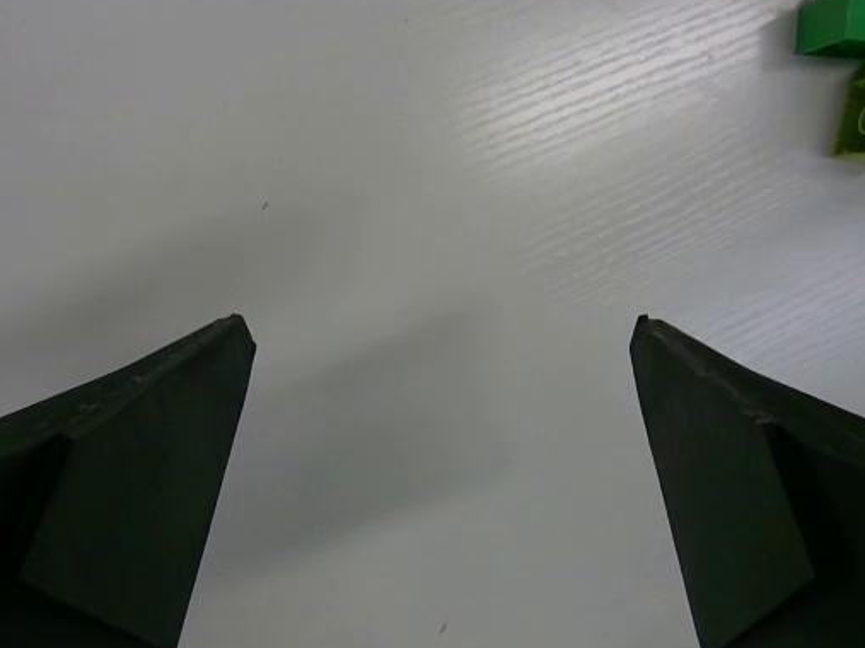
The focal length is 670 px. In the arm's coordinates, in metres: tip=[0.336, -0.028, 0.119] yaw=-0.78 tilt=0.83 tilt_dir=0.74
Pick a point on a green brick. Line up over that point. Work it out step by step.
Green brick: at (864, 16)
Going straight down, the gripper lands at: (432, 286)
Offset right in the image ≈ 0.155 m
Offset up in the image ≈ 0.098 m
Image right, in the arm's axes = (cos(yaw), sin(yaw)) = (cos(-0.78), sin(-0.78)) = (0.711, -0.703)
Image up, in the arm's axes = (-sin(yaw), cos(yaw)) = (0.703, 0.711)
Move = offset right * image right + offset up * image up = 0.155 * (0.711, -0.703) + 0.098 * (0.703, 0.711) = (0.179, -0.039) m
Target = tip + move = (0.336, -0.028) + (0.179, -0.039) = (0.515, -0.067) m
Distance to move = sqrt(0.179^2 + (-0.039)^2) = 0.183 m
Lined up before moving (within 0.02 m)? 0.183 >= 0.02, so no
